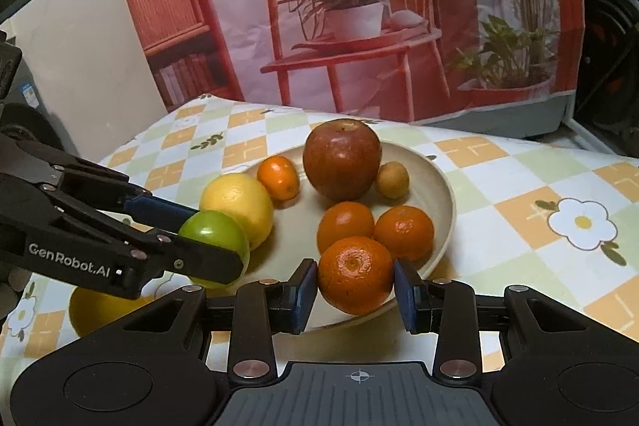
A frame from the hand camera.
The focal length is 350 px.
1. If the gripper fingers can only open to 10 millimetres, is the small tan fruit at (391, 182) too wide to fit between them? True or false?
true
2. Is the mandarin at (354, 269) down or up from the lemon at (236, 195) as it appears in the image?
down
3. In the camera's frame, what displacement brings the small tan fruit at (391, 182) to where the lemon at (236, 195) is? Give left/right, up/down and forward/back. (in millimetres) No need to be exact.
left 108 millimetres; down 9 millimetres; back 30 millimetres
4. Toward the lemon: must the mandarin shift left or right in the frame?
left
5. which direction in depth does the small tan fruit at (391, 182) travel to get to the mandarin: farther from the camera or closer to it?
closer
